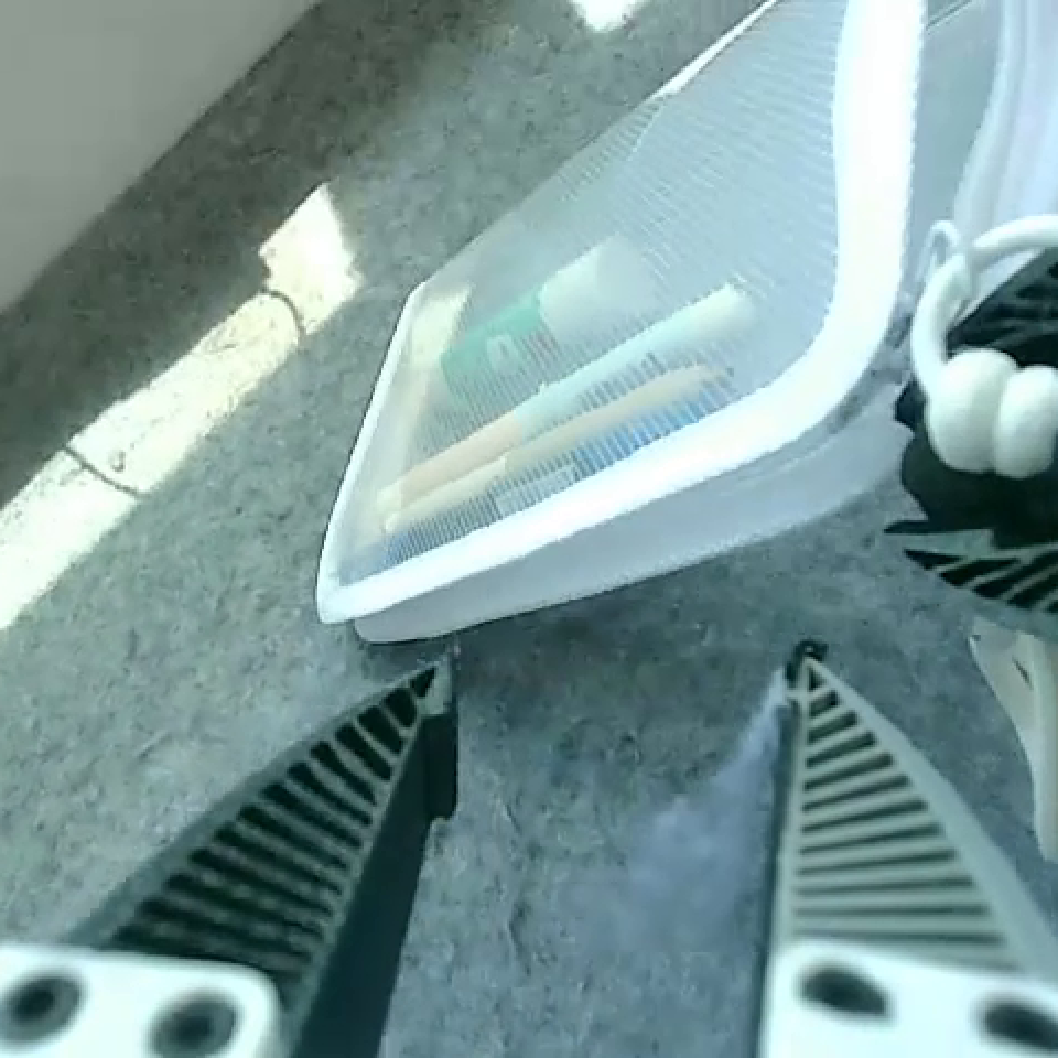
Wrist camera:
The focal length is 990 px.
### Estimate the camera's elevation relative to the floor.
Approximately 25.2 centimeters

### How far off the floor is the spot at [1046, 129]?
Approximately 12.9 centimeters

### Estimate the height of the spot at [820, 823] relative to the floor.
Approximately 15.2 centimeters

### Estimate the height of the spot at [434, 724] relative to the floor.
Approximately 14.6 centimeters

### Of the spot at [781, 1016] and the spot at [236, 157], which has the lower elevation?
The spot at [236, 157]

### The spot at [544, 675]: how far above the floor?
Approximately 0.0 centimeters

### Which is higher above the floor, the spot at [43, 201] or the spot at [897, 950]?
The spot at [897, 950]

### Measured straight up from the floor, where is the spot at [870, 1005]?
Approximately 16.5 centimeters

